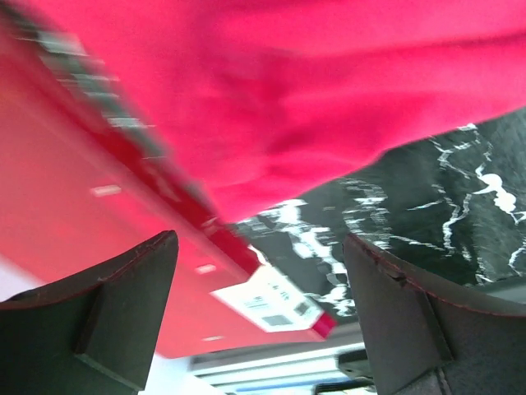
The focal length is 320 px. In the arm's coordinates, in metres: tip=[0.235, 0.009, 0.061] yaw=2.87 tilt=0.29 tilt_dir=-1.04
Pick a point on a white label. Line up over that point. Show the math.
White label: at (267, 299)
Spot straight below the gripper: (274, 194)
Error right in the picture: about -0.003 m
Error up in the picture: about -0.101 m
Picture right, in the arm's axes = (cos(yaw), sin(yaw)) = (cos(2.87), sin(2.87)) = (-0.963, 0.268)
Picture up, in the arm's axes = (-sin(yaw), cos(yaw)) = (-0.268, -0.963)
Move = error right * picture right + error up * picture up = -0.003 * (-0.963, 0.268) + (-0.101) * (-0.268, -0.963) = (0.030, 0.096) m
New position = tip + move = (0.235, 0.009) + (0.030, 0.096) = (0.265, 0.105) m
Length of the move = sqrt(0.030^2 + 0.096^2) = 0.101 m
Lined up already (within 0.02 m)? 0.101 >= 0.02, so no
